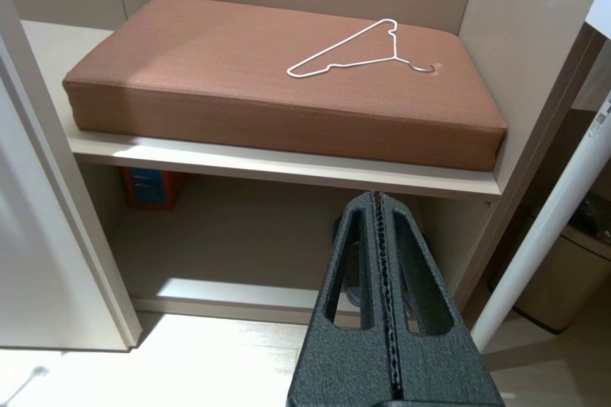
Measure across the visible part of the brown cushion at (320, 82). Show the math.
Physical span ≈ 65.8 cm
Opposite edges: (83, 58), (491, 100)
Span in pixels = √((491 - 83)² + (100 - 58)²) = 410 px
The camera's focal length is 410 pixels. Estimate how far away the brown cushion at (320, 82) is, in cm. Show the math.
Depth = focal length × physical span / span in pixels = 410 × 65.8 / 410 = 65.8 cm
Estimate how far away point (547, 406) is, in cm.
82.9
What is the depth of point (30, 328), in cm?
74.9
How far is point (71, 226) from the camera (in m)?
0.589
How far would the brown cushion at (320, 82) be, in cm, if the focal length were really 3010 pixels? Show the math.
Depth = focal length × physical span / span in pixels = 3010 × 65.8 / 410 = 483.1 cm
